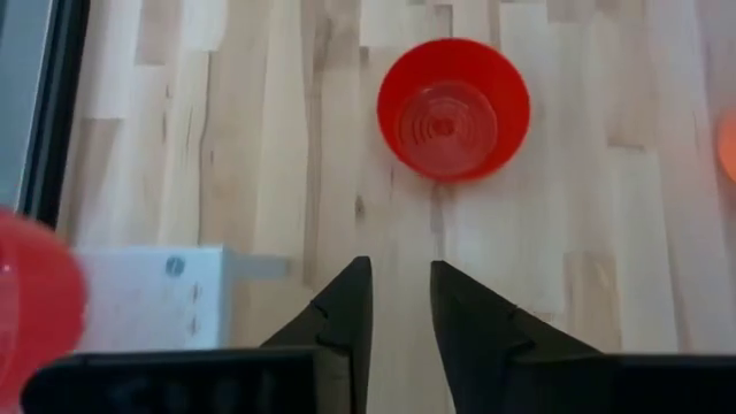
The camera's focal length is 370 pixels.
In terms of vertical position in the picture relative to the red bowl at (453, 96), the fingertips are further down.
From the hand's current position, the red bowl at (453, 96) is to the right.
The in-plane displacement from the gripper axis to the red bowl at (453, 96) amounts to 63 millimetres to the right and 38 millimetres up.
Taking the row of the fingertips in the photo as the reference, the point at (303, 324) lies below it.
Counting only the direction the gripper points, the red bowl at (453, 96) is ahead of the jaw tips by 252 millimetres.
